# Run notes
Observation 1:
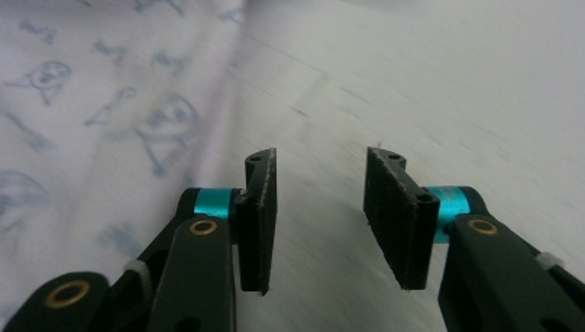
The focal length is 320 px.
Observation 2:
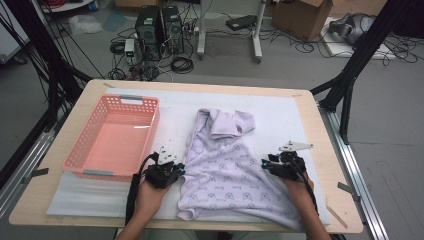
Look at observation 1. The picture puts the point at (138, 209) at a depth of 11.8 centimetres.
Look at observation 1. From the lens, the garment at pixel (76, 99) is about 14.7 centimetres away.
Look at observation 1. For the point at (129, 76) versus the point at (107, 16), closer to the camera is the point at (129, 76).
